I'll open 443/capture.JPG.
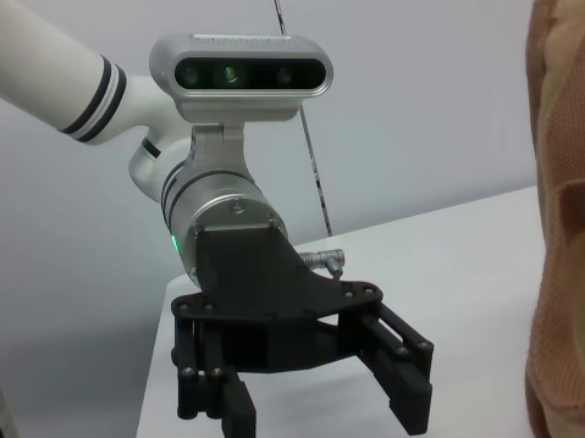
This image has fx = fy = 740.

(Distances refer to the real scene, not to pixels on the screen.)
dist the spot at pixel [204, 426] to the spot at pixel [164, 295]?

about 361 mm

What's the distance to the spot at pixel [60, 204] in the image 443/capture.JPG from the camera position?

about 810 mm

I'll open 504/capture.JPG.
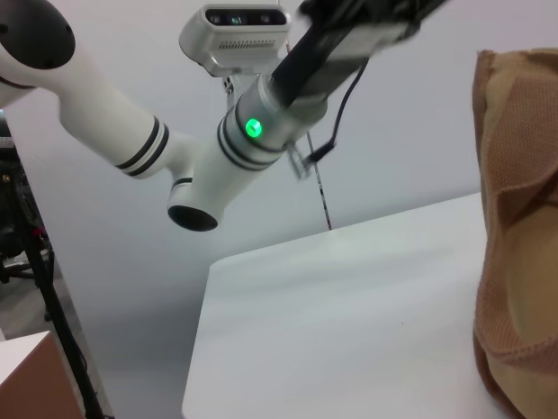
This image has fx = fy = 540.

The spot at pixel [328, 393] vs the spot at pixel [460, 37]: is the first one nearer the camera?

yes

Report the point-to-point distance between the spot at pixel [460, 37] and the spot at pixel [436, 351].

about 519 mm

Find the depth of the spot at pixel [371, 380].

about 429 mm

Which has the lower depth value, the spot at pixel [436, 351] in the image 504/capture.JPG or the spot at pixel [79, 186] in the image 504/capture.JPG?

the spot at pixel [436, 351] in the image 504/capture.JPG

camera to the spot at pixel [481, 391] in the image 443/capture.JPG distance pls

about 461 mm

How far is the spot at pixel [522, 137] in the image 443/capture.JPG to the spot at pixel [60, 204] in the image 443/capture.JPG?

about 517 mm

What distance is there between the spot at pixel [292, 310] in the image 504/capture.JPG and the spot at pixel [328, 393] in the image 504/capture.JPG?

about 166 mm

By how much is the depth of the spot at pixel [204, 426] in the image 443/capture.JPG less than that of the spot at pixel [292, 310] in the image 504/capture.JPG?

92 mm

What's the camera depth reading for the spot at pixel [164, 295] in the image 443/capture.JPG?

about 841 mm

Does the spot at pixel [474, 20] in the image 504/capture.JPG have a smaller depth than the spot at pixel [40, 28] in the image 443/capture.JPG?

no

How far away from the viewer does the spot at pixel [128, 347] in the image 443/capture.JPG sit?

about 855 mm

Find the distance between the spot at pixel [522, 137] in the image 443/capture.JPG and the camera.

about 837 mm

